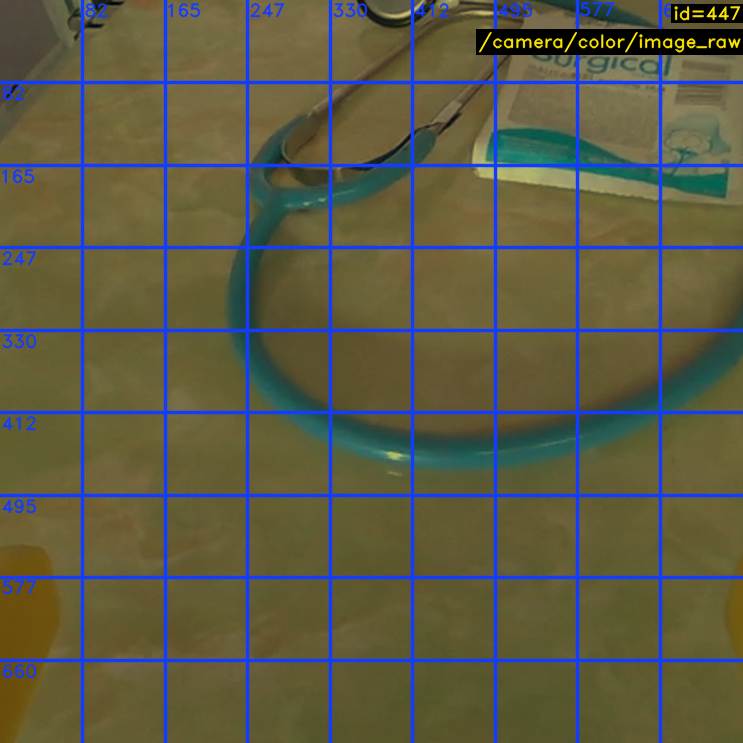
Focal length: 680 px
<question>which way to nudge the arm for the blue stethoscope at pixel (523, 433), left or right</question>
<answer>right</answer>
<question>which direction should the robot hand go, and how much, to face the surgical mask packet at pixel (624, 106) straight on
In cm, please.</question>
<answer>right by 8.9 centimetres, up by 2.0 centimetres</answer>
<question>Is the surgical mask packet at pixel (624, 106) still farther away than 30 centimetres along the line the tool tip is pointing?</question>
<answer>no</answer>
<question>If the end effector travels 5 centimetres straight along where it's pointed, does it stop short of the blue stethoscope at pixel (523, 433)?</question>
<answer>yes</answer>
